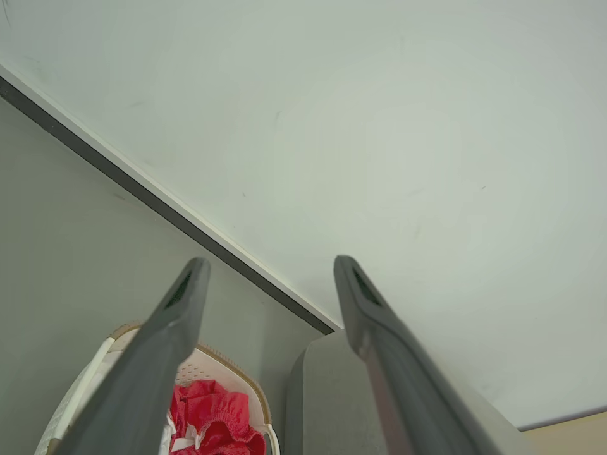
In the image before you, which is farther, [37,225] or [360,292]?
[37,225]

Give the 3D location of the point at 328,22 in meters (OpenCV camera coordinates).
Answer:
(0.040, -0.336, 0.520)

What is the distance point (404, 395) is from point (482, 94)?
67.4cm

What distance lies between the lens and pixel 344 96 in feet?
1.937

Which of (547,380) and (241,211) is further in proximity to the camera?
(547,380)

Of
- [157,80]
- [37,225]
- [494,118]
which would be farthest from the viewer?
[494,118]

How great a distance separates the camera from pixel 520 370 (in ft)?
3.873

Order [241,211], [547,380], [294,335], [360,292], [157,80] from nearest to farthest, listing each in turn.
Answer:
[360,292] → [157,80] → [241,211] → [294,335] → [547,380]

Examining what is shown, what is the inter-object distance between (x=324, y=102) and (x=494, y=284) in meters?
0.692

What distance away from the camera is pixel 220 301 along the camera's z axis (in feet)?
2.432

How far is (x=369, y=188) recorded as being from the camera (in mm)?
710

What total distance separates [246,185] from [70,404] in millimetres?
518

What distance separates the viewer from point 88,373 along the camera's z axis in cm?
29.0

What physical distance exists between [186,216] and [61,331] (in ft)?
1.199

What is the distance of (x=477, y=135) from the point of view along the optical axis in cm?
64.6

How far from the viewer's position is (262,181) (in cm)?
69.0

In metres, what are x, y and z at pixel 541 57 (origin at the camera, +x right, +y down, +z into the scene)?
(0.402, -0.288, 0.565)

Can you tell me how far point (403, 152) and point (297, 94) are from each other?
0.805 ft

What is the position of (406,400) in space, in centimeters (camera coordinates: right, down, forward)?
(2.1, 3.5, 6.2)

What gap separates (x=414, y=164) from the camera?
0.678 metres

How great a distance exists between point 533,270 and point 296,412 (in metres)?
0.715

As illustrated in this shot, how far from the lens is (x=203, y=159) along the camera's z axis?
2.141 ft
